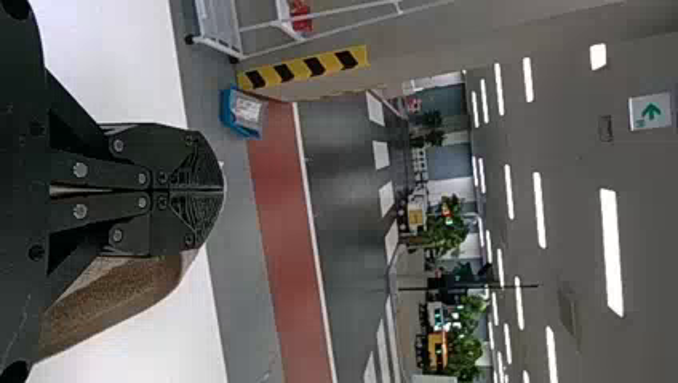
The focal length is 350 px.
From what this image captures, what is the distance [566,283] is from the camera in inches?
188.50

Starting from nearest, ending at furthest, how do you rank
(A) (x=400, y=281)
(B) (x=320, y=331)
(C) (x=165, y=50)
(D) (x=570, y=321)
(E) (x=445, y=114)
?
(C) (x=165, y=50) < (B) (x=320, y=331) < (D) (x=570, y=321) < (A) (x=400, y=281) < (E) (x=445, y=114)

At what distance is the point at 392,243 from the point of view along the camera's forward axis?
767.7 cm

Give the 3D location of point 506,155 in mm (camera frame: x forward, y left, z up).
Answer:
(7950, -3846, 797)

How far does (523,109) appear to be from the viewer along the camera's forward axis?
19.965 feet

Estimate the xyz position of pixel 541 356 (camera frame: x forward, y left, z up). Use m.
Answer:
(6.481, -3.819, -3.159)

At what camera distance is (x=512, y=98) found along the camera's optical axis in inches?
270.06

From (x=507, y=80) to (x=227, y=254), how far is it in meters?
7.054

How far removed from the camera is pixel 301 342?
258.1 cm

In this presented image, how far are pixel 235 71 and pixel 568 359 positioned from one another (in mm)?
5856

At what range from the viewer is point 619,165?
3.109 m

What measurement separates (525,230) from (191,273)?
297.46 inches

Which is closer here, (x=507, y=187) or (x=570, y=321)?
(x=570, y=321)

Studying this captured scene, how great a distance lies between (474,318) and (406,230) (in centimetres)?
529.4

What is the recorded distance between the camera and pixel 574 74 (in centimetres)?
383.3

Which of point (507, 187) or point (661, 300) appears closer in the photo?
point (661, 300)

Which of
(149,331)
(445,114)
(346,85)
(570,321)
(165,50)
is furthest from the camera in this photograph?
(445,114)

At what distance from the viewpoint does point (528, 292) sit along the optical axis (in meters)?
7.050

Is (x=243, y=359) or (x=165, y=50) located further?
(x=243, y=359)

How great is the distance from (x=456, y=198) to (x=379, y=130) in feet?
13.534

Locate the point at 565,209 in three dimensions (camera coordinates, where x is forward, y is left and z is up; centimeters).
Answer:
(460.2, -302.8, -26.6)

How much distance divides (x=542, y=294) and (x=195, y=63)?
21.525ft

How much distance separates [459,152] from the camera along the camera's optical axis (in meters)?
13.709
